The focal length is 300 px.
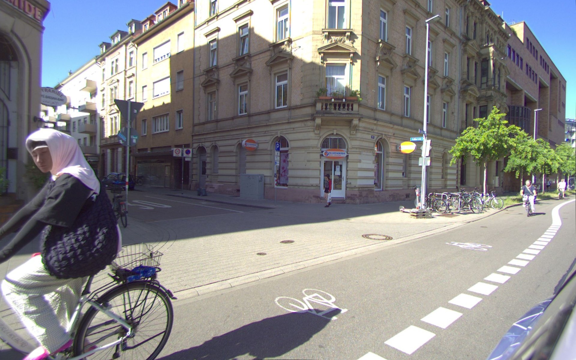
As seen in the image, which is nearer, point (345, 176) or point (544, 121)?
point (345, 176)

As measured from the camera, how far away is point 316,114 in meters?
15.2

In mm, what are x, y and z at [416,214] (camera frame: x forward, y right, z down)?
(11859, 5272, 1442)

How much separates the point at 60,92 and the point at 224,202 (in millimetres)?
9163

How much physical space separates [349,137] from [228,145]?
8.88 meters

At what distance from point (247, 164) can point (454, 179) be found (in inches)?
662

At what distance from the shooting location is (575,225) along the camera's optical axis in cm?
1025

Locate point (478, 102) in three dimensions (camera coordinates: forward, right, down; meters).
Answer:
(27.01, 17.63, -6.50)

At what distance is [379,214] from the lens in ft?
39.5

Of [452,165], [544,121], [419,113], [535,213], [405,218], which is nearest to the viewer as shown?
[405,218]

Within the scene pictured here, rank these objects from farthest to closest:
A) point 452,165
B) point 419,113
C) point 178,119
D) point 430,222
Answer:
1. point 178,119
2. point 452,165
3. point 419,113
4. point 430,222

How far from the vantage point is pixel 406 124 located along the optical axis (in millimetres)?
19072

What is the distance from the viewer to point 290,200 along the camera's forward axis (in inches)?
667

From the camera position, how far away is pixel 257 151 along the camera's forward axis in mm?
19004

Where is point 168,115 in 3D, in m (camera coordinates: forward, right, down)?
(26.91, -10.48, -5.34)

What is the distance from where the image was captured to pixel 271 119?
1814 centimetres

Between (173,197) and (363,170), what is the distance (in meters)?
12.0

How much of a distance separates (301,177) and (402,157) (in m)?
7.02

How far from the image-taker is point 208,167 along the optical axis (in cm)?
2252

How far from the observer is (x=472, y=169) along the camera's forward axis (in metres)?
26.3

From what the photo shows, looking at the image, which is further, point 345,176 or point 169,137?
point 169,137

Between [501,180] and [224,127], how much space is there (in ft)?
99.2

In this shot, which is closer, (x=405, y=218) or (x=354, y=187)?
(x=405, y=218)
